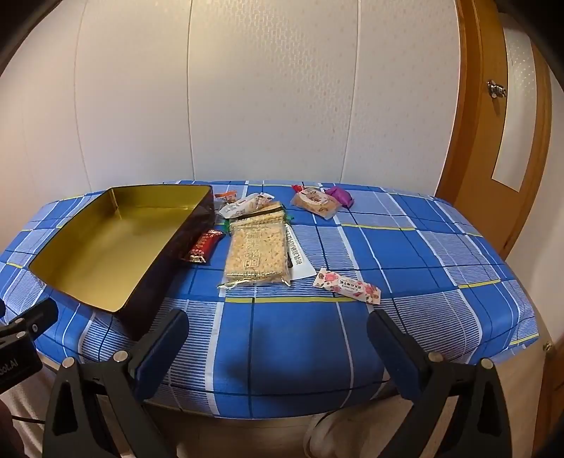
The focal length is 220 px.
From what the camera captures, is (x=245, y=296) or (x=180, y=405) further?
(x=245, y=296)

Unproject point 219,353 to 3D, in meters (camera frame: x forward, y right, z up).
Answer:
(0.186, -0.056, -0.103)

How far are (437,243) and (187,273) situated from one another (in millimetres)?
442

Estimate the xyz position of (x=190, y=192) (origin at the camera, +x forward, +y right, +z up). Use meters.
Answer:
(0.373, -0.162, 0.099)

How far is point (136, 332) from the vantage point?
0.585 ft

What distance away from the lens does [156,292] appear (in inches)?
8.46

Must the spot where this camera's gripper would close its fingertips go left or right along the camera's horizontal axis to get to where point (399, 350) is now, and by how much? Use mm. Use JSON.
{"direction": "right", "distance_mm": 47}

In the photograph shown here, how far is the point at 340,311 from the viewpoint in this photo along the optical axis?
0.231 metres

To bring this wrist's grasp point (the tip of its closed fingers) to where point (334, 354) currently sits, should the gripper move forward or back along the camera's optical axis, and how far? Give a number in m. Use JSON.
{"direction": "forward", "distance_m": 0.060}

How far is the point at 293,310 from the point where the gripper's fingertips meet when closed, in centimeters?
11.0

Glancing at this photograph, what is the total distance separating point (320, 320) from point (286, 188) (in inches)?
13.05

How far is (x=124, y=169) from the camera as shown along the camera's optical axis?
1.575 ft

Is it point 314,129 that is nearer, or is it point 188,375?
point 188,375

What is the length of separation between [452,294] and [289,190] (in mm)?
383

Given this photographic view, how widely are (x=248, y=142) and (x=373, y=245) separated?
0.372 meters

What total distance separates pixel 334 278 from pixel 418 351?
19.4 centimetres

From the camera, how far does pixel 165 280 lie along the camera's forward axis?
0.234m

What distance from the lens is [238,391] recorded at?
6.41 inches

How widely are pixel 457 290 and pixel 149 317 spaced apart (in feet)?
1.401

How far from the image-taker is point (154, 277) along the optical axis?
0.686ft

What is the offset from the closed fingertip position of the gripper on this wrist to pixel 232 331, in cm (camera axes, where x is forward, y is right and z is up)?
(7.8, -4.7, -5.1)

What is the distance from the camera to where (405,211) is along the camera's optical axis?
43.2 centimetres

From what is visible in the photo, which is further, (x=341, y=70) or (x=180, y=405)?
(x=341, y=70)

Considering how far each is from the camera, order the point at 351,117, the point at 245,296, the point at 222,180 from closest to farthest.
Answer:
the point at 245,296, the point at 351,117, the point at 222,180

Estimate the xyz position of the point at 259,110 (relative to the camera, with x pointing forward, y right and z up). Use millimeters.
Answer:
(433, -42, 316)

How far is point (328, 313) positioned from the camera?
0.229m

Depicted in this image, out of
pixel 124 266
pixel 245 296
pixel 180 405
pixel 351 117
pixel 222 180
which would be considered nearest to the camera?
pixel 180 405
